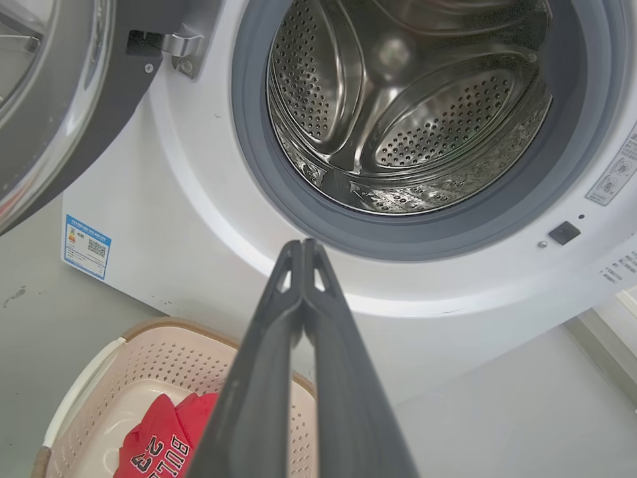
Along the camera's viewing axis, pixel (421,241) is 389mm out.
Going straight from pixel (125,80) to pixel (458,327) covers 451mm.
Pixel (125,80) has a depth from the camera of 246mm.
